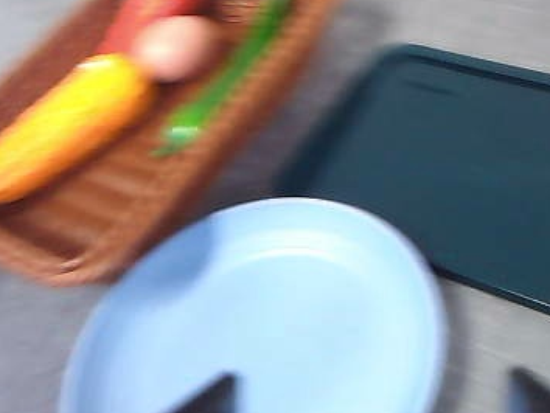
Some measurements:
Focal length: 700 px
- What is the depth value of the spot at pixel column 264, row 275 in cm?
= 41.8
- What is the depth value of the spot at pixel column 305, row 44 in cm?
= 47.3
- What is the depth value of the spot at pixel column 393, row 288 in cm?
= 37.7
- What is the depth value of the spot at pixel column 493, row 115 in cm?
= 43.0
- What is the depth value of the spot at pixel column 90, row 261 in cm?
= 38.7
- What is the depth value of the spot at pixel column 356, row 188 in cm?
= 43.2
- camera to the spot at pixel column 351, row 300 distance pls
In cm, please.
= 38.7
